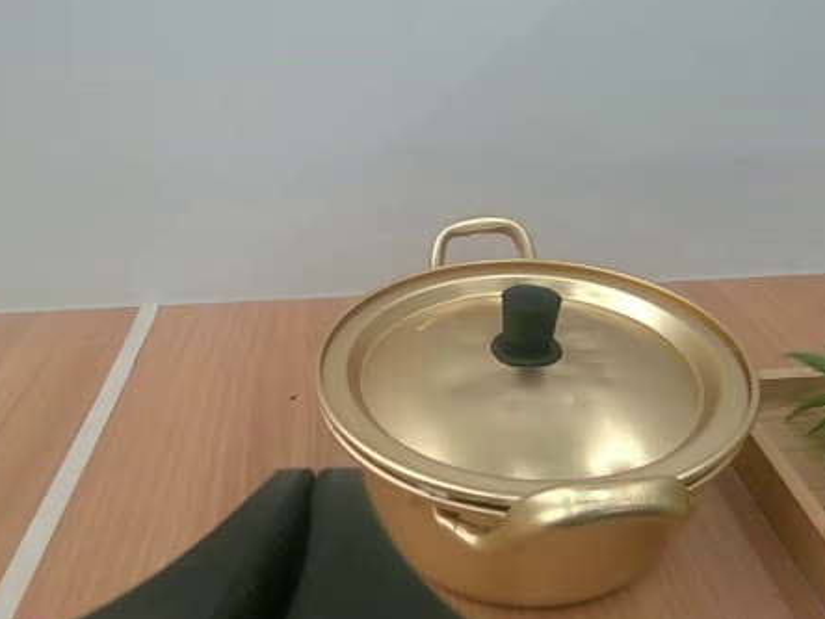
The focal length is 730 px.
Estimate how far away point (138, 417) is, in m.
0.391
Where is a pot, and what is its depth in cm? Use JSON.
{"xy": [539, 441], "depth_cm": 24.9}
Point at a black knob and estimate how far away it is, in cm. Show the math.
Pixel: (526, 322)
Opposite edges: (526, 285), (526, 367)
Span in pixels = 367 − 285 = 82 px
Physical span ≈ 3.2 cm
Depth = focal length × physical span ÷ span in pixels = 730 × 3.2 ÷ 82 = 28.5 cm
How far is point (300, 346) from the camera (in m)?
0.448
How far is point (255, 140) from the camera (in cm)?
44.2
